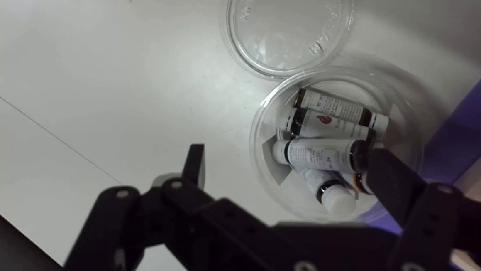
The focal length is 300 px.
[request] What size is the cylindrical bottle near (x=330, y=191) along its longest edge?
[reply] about 45 millimeters
